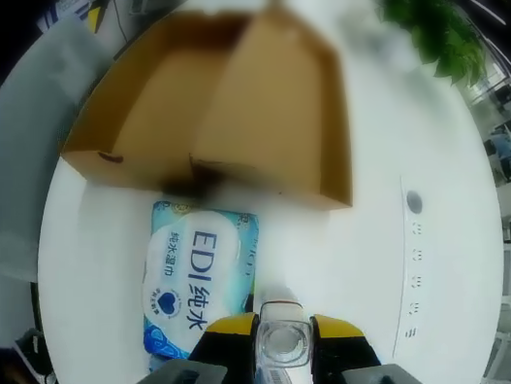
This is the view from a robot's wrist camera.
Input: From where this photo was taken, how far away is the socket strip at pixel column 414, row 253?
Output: 231 mm
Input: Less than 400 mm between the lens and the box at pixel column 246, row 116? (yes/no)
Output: yes
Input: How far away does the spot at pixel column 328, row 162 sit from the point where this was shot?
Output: 237 mm
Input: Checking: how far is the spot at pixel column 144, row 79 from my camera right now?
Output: 259 mm
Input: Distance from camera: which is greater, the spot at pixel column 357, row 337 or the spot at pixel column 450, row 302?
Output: the spot at pixel column 450, row 302
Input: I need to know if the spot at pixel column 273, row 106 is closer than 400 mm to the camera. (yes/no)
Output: yes
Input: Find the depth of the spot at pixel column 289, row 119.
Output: 223 mm
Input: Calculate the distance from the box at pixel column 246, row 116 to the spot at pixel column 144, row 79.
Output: 223 mm
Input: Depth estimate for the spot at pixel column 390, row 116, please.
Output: 316 mm
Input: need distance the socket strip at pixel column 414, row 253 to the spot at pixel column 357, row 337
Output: 257 mm
